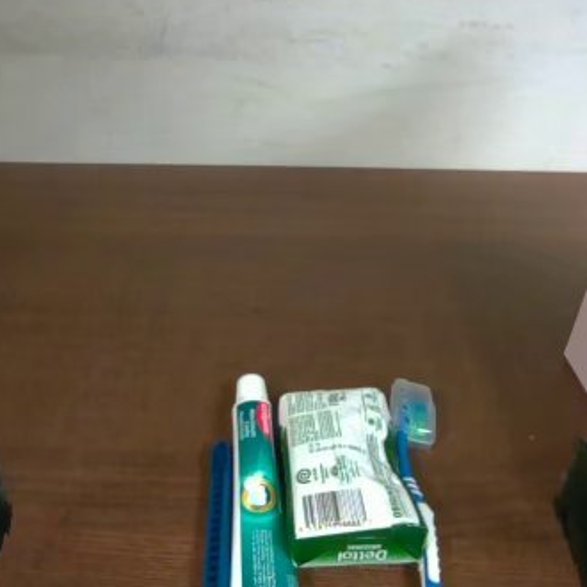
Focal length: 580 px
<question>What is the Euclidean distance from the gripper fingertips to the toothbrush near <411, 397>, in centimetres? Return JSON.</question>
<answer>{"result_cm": 23.9}</answer>
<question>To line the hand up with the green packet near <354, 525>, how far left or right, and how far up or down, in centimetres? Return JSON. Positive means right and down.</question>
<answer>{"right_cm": 2.8, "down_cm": 12.5}</answer>
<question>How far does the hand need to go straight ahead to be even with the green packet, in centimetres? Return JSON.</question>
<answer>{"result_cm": 9.4}</answer>
